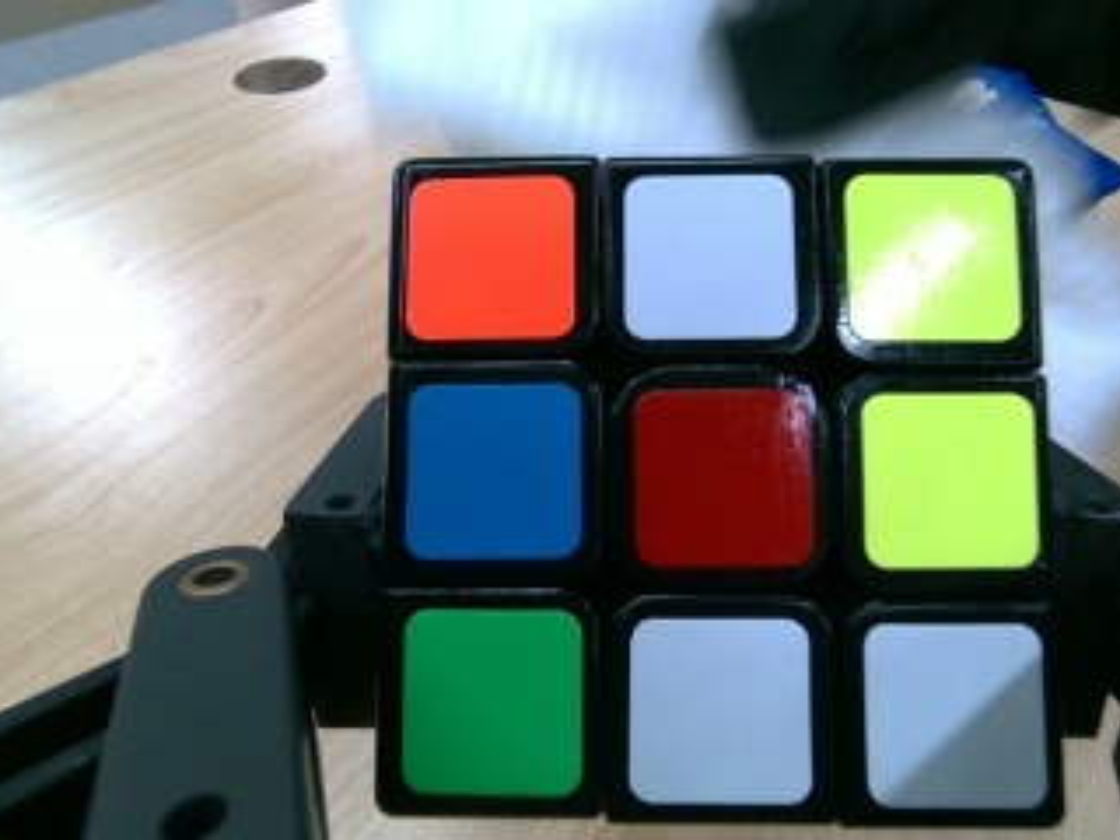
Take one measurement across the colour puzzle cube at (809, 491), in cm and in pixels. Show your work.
True size ≈ 6.1 cm
Edge pixels: (386, 491), (1048, 491)
Apparent size = 1048 - 386 = 662 px
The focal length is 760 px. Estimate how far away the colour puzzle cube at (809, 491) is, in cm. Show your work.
Distance = focal length × true size / apparent size = 760 × 6.1 / 662 = 7.0 cm
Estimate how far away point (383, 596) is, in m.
0.072
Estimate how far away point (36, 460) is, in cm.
22.4
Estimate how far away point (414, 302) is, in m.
0.073
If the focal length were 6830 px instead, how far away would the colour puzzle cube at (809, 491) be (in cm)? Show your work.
Distance = focal length × true size / apparent size = 6830 × 6.1 / 662 = 62.9 cm
